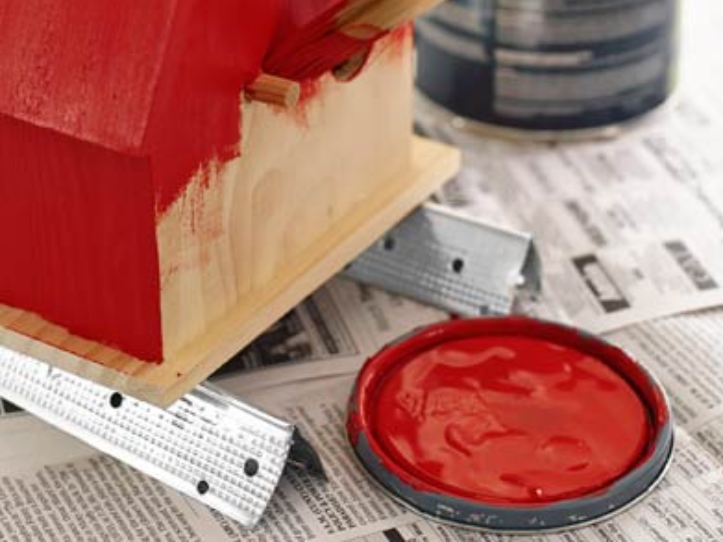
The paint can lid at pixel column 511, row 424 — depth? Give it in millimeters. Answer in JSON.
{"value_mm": 795}
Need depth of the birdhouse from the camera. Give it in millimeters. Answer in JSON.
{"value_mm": 730}
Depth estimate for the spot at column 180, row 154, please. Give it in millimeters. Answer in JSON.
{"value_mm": 754}
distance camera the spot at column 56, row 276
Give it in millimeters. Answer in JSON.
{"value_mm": 785}
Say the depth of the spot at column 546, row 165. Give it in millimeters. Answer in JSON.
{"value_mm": 953}
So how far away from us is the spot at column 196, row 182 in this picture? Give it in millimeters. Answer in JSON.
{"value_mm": 766}
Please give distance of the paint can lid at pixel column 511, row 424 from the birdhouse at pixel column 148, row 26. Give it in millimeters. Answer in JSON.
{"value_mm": 173}
